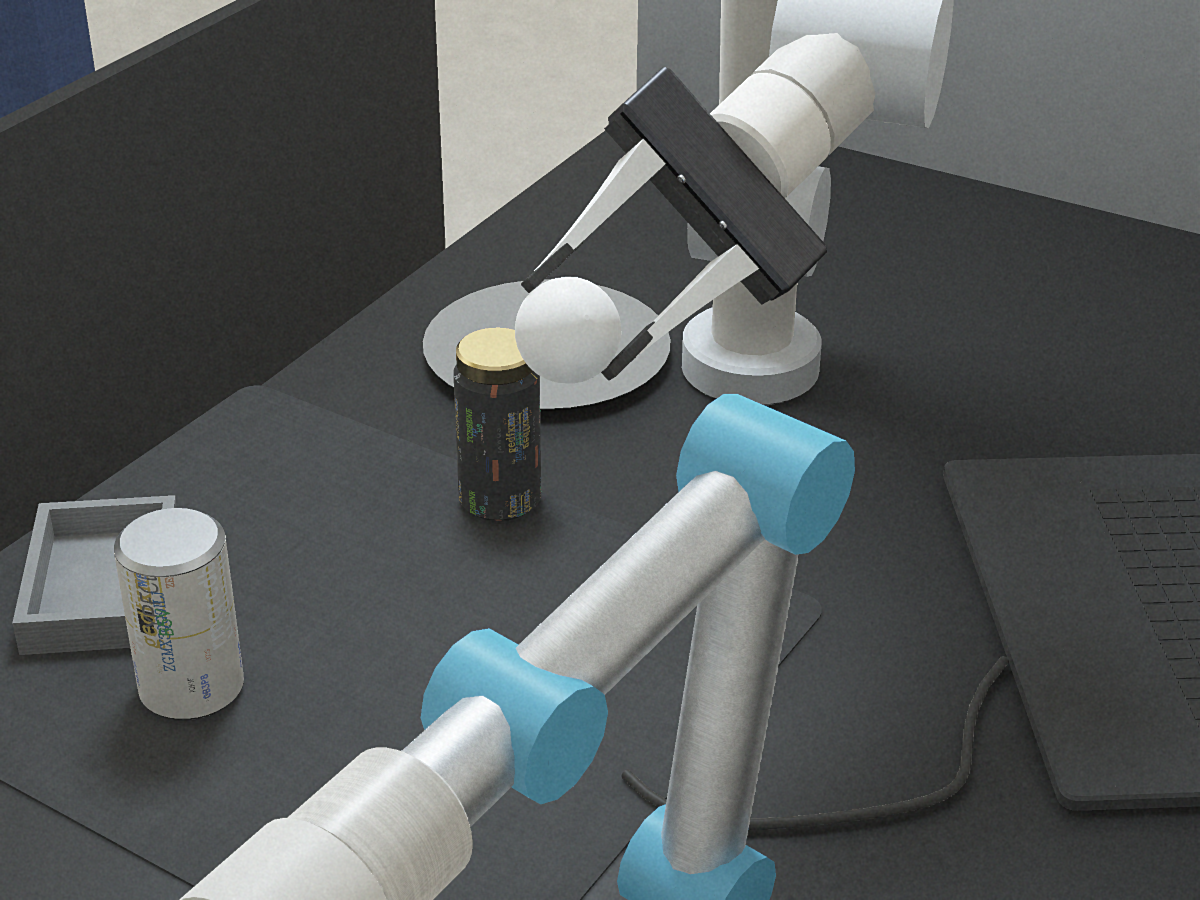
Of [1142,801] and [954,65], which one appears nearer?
[1142,801]

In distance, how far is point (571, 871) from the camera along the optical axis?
3.546 feet

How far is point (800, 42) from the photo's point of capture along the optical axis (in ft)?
3.516

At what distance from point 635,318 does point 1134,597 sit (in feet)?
1.615

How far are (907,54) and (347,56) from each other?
1.007 metres

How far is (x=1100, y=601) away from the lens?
4.167ft

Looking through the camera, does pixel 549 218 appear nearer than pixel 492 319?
No

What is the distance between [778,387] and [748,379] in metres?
0.026

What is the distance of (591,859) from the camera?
1.089 meters

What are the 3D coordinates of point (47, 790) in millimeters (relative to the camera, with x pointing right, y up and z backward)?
(-331, -204, -1131)

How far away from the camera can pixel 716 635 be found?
865 mm

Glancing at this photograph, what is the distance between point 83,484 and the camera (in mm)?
1780

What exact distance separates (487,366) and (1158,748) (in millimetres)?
497

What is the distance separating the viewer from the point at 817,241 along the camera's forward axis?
41.61 inches

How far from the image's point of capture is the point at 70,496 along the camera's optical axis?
1.769m

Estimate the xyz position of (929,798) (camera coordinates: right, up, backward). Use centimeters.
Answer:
(19.6, -20.7, -112.2)
